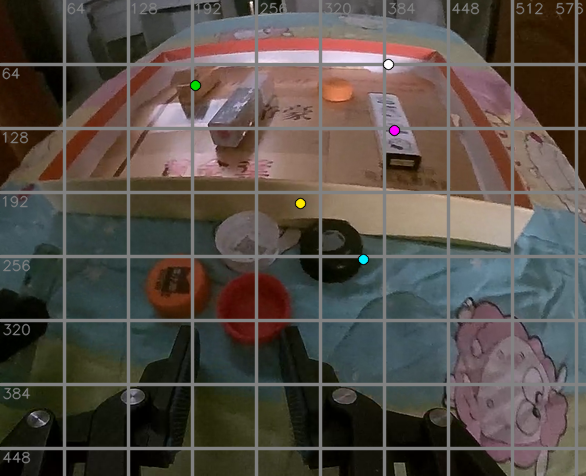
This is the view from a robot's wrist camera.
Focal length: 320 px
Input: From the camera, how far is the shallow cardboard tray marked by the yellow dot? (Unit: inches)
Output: About 6.0 inches
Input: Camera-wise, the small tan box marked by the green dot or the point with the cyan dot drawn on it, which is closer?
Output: The point with the cyan dot drawn on it
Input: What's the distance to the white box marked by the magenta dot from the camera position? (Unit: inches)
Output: About 7.9 inches
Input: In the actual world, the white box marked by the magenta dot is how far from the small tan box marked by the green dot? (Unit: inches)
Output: About 6.7 inches
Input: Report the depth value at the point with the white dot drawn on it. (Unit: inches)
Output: About 11.3 inches
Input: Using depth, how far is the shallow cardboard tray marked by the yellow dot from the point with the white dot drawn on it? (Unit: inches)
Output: About 9.1 inches
